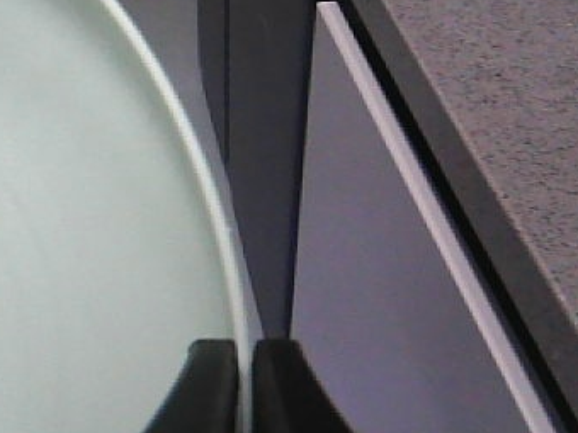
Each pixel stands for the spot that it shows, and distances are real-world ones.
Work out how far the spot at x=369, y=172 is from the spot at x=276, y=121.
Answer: Around 43.8 centimetres.
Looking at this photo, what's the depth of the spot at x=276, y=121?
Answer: Around 105.7 centimetres.
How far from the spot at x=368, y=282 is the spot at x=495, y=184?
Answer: Around 24.6 centimetres.
